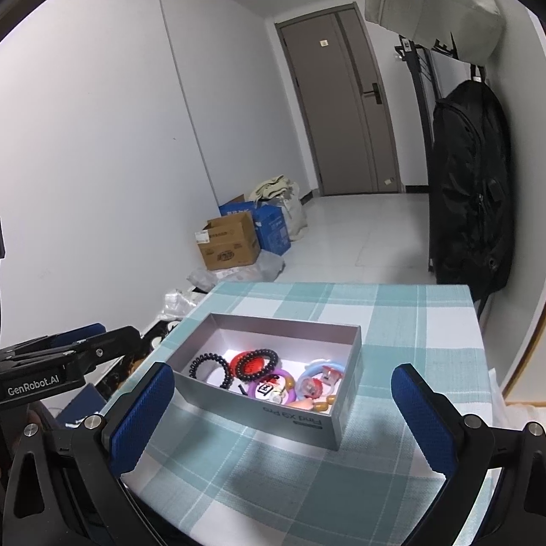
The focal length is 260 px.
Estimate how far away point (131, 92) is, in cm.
78.5
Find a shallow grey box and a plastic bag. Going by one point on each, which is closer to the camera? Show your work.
Shallow grey box: at (297, 340), depth ≈ 27.1 cm
Plastic bag: at (269, 264), depth ≈ 129.9 cm
Compare the depths: 27.1 < 129.9
Closer to the camera: shallow grey box
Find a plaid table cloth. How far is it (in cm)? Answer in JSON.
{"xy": [226, 482], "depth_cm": 17.9}
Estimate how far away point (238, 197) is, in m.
1.574
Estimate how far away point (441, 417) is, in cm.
6.3
